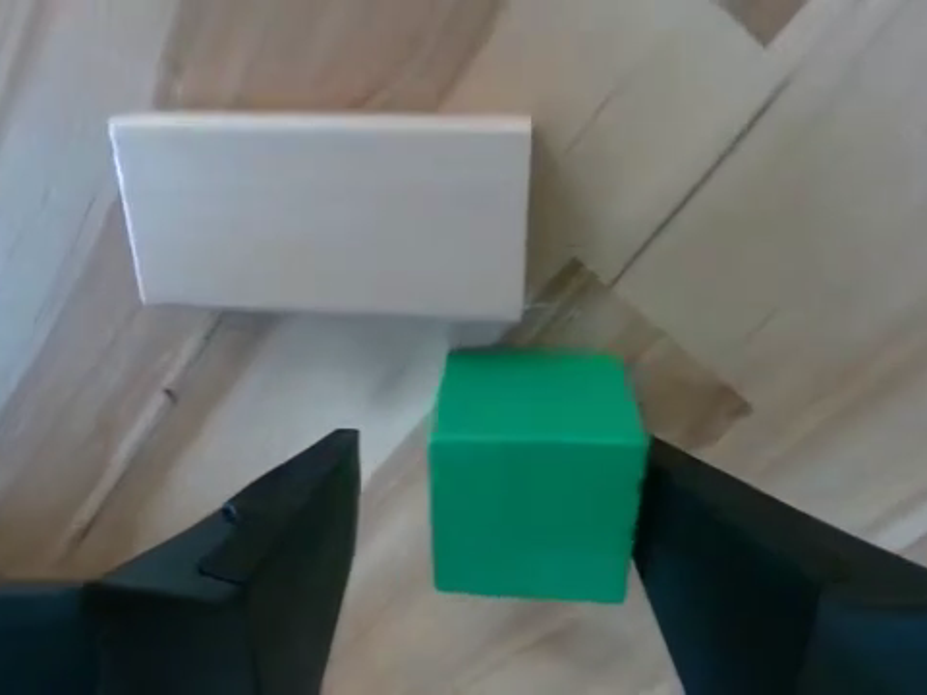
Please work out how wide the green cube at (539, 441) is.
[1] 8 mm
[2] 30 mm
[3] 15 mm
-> 2
